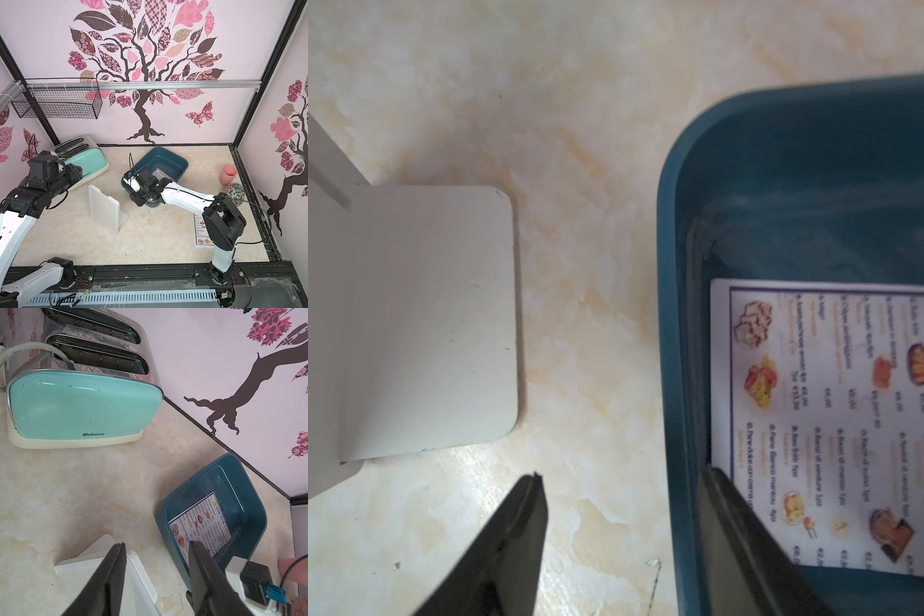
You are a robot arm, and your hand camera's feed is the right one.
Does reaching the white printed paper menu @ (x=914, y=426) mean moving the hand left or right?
Right.
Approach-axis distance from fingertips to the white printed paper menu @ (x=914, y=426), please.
7.6 centimeters.
